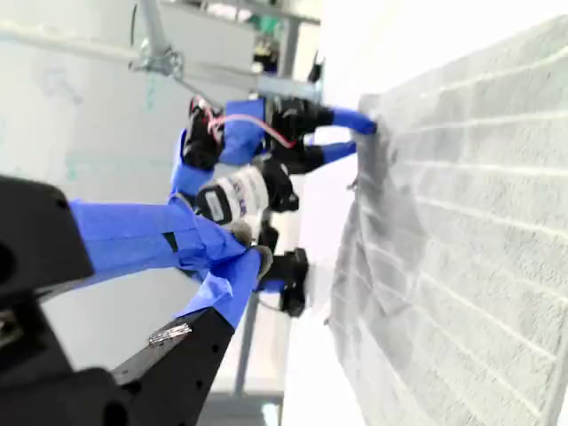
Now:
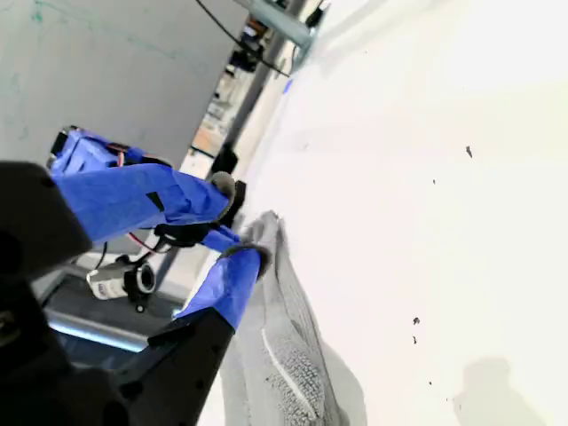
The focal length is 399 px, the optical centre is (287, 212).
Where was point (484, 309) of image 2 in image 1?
out of view
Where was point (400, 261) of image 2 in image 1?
[531, 253]
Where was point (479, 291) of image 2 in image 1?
out of view
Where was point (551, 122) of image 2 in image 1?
out of view
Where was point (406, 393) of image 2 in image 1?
out of view
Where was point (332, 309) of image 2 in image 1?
[466, 337]
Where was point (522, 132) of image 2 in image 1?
out of view
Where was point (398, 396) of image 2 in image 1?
out of view
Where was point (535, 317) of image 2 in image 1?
out of view
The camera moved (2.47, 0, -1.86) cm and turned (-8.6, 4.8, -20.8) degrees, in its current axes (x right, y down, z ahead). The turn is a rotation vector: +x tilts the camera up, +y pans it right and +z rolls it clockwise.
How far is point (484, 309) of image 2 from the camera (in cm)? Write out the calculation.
Match in image 1: out of view, so can't triangulate
Depth ≈ 15.0 cm
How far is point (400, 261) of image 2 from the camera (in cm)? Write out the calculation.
Match in image 1: (531, 253)
Lens distortion: small
Without the rotation = (531, 253) rotated by (8.6, -4.8, 20.8) degrees = (466, 267)
Shift in x = 466 - 400 = 66 px
Pixels from centre = 466 - 287 = 179 px
Depth = (focal length · move right - pixels from centre · move ahead) / shift = (399 · 2.47 - 179 · (-1.86)) / 66 = (985.53 - (-332.94)) / 66 = 1318.47 / 66 = 20.0 cm
